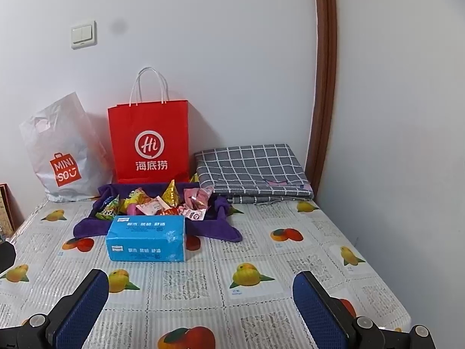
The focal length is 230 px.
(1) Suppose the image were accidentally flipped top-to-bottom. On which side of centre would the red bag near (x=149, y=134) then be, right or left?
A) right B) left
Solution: B
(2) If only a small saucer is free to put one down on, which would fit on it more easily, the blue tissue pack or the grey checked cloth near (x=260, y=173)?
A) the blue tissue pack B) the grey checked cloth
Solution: A
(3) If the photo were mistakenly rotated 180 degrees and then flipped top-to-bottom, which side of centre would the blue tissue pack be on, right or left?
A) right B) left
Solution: A
